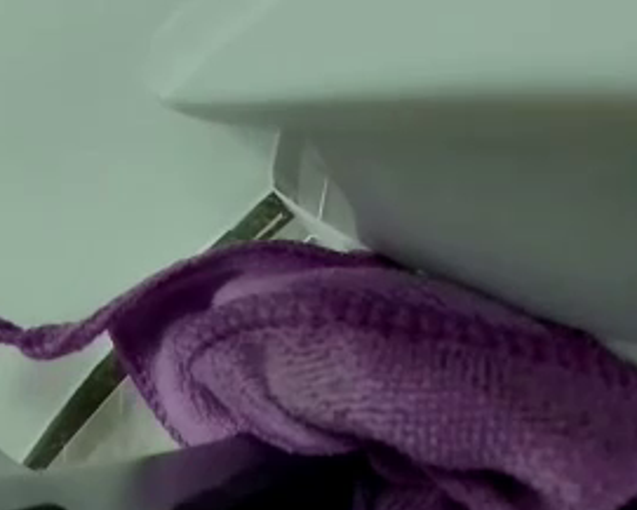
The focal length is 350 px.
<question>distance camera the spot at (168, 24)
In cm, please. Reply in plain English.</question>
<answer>The camera is separated from the spot at (168, 24) by 61.5 centimeters.</answer>
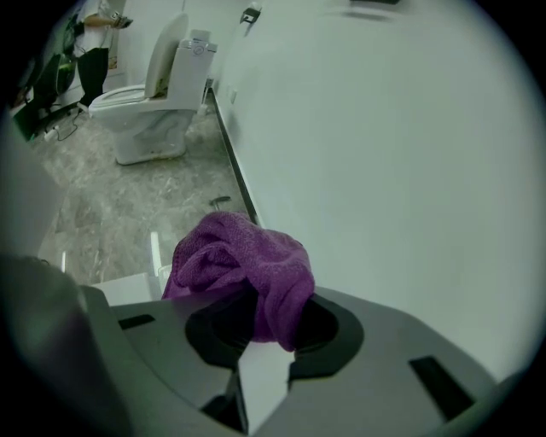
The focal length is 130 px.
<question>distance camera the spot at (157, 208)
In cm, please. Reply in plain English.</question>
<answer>The camera is separated from the spot at (157, 208) by 53.1 centimeters.</answer>
